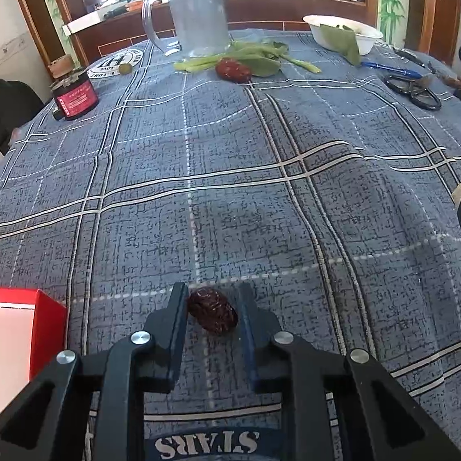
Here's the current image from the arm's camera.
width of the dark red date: 2.6 cm
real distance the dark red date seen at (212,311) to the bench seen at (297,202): 8.6 cm
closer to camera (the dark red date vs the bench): The dark red date
